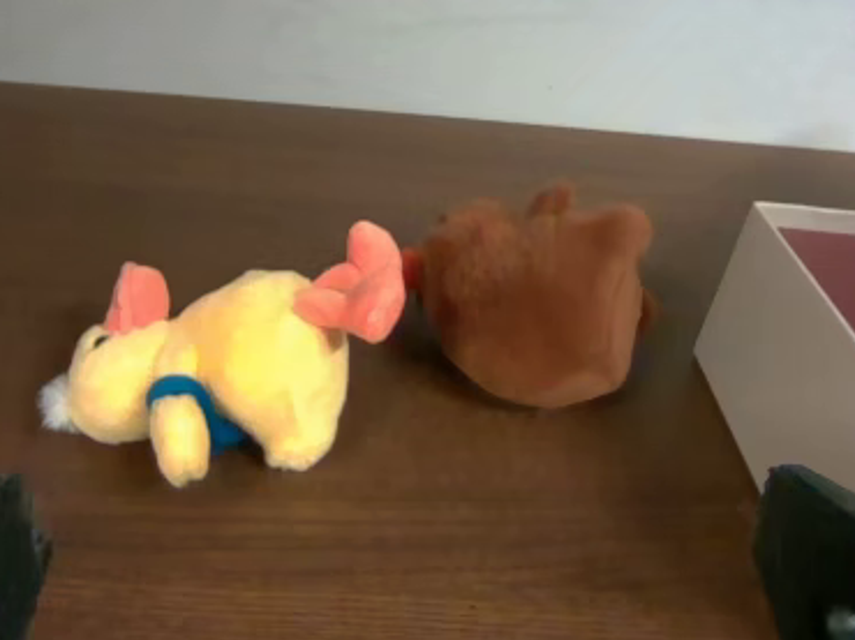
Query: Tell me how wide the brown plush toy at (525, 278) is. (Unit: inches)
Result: That'd be about 3.8 in.
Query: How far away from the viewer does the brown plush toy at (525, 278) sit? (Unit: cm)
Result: I'd estimate 32.8 cm.
